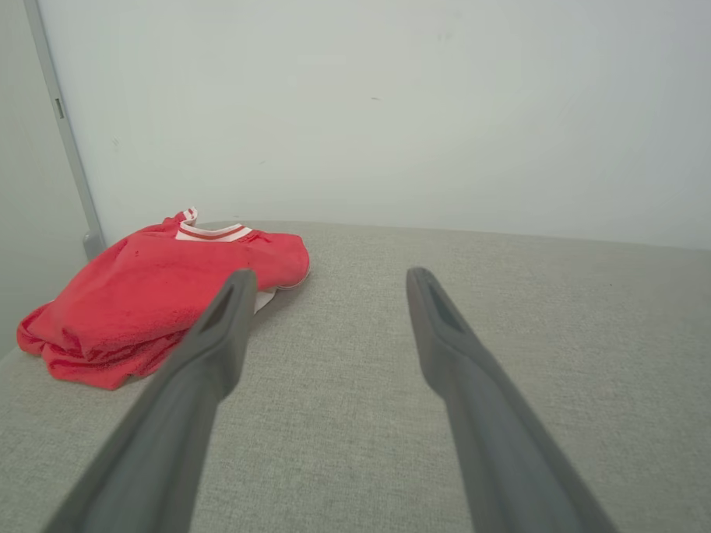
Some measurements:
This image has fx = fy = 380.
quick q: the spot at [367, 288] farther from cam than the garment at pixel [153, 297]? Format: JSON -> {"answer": true}
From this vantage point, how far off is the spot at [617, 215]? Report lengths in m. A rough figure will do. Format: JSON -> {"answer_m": 0.65}
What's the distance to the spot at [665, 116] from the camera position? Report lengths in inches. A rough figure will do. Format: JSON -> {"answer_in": 23}
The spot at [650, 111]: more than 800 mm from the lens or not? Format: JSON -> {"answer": false}
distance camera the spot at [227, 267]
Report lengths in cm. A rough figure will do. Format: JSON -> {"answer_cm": 30}
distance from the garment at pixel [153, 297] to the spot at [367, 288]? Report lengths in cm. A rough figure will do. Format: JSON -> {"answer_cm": 19}
